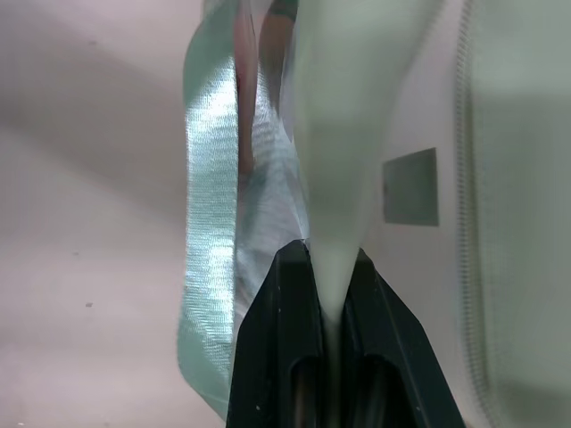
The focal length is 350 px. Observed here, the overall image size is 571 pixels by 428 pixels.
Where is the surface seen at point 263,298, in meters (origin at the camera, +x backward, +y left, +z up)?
(-0.068, 0.003, -0.016)

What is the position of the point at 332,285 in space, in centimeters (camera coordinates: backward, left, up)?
(-6.8, -1.0, -1.4)

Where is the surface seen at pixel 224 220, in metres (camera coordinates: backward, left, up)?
(-0.106, 0.017, -0.002)

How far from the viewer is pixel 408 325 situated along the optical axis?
6.3 cm

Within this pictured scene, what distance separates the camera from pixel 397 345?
6.0 centimetres

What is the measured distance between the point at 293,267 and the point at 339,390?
25 mm

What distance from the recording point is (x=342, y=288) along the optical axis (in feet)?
0.221

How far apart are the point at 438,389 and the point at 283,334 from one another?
0.087ft

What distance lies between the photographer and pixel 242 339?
0.205 feet

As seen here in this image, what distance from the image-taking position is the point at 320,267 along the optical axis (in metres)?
0.069

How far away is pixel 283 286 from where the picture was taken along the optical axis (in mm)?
67

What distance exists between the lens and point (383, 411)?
6.0cm

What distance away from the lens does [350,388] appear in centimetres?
6.3

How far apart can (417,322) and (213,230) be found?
0.063 metres

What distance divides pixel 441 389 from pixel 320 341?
21 millimetres

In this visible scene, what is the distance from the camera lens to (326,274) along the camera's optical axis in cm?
6.9
